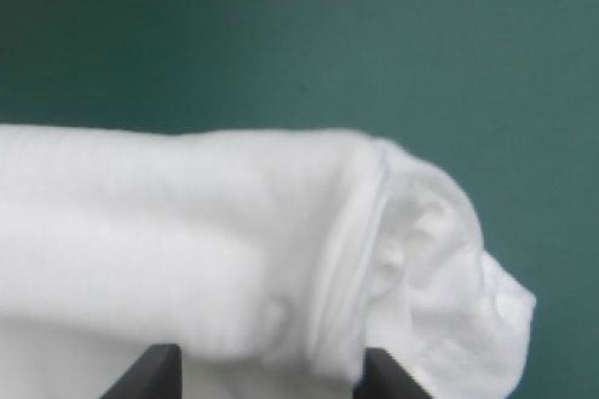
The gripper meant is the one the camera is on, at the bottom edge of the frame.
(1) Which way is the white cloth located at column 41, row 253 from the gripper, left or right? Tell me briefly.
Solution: Left, no doubt.
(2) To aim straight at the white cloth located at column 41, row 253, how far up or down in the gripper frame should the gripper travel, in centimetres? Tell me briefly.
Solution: Target offset 1.0 cm up.
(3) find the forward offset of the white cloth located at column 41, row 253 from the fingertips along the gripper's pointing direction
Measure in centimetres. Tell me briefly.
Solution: 4.7 cm forward.
